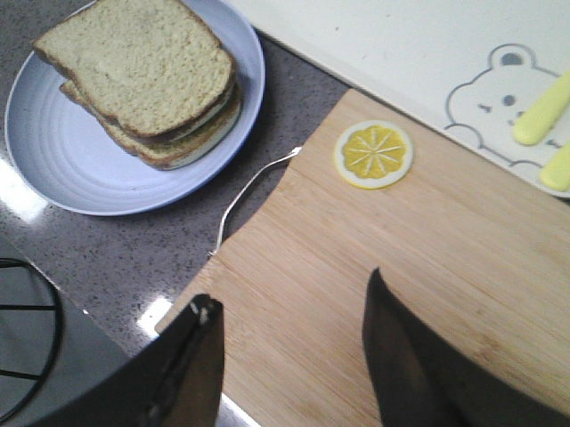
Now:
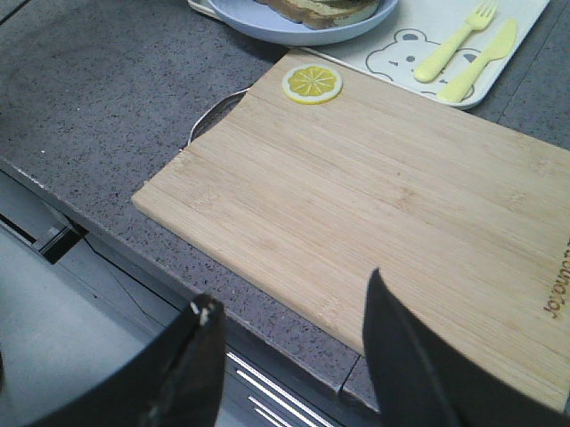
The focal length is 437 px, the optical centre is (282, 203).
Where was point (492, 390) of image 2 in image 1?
on the gripper
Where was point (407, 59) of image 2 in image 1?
[505, 100]
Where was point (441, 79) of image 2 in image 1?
[550, 139]
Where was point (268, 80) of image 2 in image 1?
[316, 146]
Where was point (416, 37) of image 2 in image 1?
[520, 60]
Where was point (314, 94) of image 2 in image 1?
[376, 175]
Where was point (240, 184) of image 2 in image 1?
[280, 315]
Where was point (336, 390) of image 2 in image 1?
out of view
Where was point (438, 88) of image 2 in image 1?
[545, 157]
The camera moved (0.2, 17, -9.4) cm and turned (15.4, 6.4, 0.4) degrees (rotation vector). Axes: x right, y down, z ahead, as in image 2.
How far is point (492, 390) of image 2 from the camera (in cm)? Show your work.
Match in image 1: it moves with the camera, so can't triangulate
Depth ~ 6.8 cm
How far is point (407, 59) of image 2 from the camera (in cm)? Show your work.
Match in image 1: (505, 100)
Lens distortion: small
Corrected for the turn = (505, 100) rotated by (-15.4, -6.4, -0.4) degrees = (441, 220)
Disparity in y = 220 - 59 = 161 px
Pixels from centre = 220 - 203 = 17 px
Depth = (focal length * move down - pixels from centre * move ahead) / disparity = (437 * 17 - 17 * (-9.4)) / 161 = (7429 - (-159.8)) / 161 = 7588.8 / 161 = 47.1 cm
